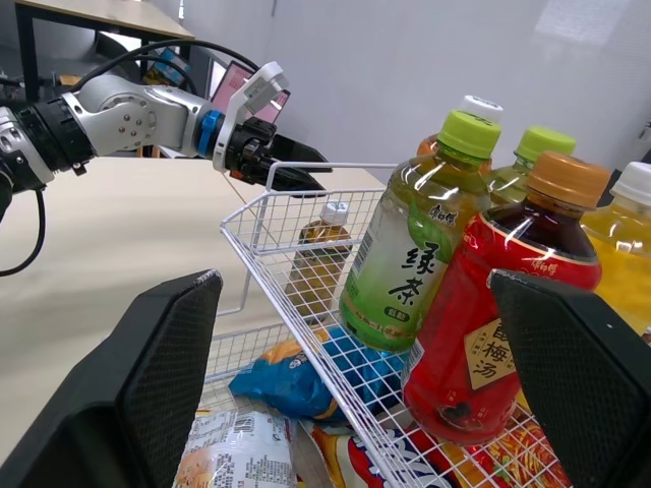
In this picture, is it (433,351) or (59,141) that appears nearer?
(433,351)

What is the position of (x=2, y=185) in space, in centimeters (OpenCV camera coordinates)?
(-25.8, -4.8, 31.1)

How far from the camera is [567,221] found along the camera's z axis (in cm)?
16.8

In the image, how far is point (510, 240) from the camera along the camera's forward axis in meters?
0.167

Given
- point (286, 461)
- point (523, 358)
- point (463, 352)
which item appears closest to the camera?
point (523, 358)

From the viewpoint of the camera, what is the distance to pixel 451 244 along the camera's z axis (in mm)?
211

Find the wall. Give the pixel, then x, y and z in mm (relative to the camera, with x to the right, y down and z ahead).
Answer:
(581, 21), at (461, -407, 714)

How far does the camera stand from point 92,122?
0.339 meters

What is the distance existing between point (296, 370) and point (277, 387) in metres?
0.030

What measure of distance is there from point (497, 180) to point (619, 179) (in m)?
0.062

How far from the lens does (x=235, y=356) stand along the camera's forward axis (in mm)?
403

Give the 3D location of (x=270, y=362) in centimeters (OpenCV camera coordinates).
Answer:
(-4.7, 9.6, 32.5)

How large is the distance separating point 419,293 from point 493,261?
0.064 meters

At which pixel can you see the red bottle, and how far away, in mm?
(487, 324), 178 mm

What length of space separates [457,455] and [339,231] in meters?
0.239

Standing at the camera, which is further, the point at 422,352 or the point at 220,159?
the point at 220,159

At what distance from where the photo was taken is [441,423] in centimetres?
20.3

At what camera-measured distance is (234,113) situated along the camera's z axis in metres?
0.370

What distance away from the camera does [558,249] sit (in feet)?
0.531
